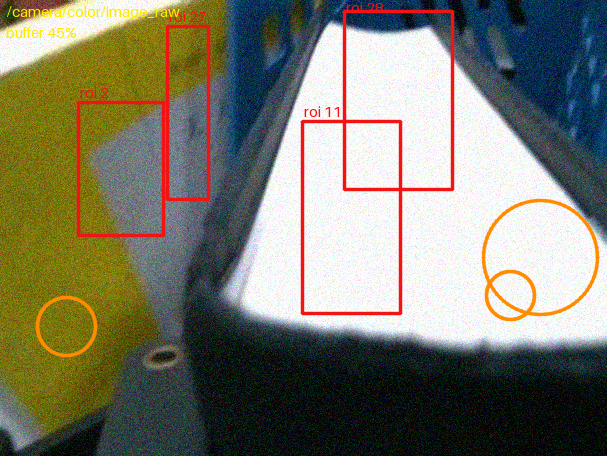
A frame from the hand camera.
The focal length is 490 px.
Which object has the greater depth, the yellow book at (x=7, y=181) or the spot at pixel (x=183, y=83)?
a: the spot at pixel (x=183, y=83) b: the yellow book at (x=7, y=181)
a
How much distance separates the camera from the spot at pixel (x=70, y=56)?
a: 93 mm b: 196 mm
a
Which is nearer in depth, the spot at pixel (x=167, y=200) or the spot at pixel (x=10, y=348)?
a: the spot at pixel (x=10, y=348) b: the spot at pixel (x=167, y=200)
a
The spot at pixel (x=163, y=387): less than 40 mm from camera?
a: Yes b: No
b
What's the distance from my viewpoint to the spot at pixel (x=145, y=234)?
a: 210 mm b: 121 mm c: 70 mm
b
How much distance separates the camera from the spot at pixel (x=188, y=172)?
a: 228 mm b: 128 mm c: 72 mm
b
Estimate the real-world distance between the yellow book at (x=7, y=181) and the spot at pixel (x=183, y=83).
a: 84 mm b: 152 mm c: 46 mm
c
